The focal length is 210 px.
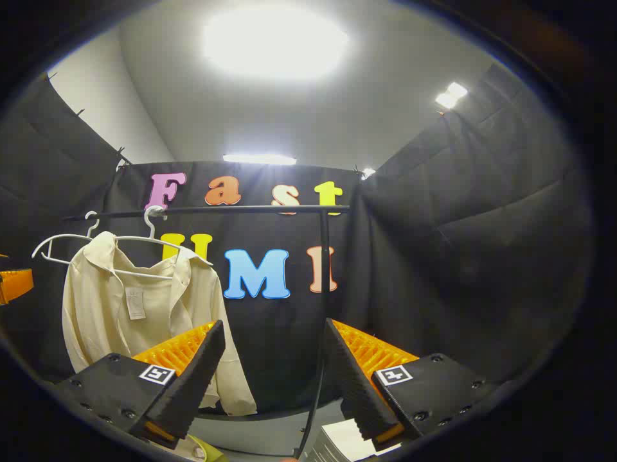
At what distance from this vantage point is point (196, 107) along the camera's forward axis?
1.942 m

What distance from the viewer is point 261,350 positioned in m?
0.863

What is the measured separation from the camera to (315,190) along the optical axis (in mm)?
1324

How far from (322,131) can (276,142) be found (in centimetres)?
72.3

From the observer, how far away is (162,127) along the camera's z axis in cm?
213.2

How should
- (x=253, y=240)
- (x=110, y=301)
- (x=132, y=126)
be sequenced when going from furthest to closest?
1. (x=132, y=126)
2. (x=253, y=240)
3. (x=110, y=301)

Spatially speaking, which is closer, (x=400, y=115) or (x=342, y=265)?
(x=342, y=265)

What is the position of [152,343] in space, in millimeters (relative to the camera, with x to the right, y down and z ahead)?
(-361, 313, 314)

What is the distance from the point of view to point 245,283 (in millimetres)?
980

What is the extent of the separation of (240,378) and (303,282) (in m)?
0.691

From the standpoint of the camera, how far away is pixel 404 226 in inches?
34.14

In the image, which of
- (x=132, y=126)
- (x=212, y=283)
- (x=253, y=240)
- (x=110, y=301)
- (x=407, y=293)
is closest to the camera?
(x=110, y=301)

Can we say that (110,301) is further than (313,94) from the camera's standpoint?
No

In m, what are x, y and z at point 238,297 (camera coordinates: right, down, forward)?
(-0.344, 0.384, 0.944)

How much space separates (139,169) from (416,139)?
1724mm

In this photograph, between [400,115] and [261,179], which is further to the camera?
[400,115]

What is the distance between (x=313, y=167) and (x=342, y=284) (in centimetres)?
91.0

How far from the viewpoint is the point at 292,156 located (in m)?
3.110

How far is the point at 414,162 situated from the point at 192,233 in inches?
48.00

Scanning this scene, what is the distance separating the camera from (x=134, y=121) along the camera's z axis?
158.8cm

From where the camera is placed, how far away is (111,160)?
34.12 inches

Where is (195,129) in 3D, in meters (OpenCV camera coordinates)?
(-1.588, -1.725, 2.335)

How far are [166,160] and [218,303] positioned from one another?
341.6 centimetres
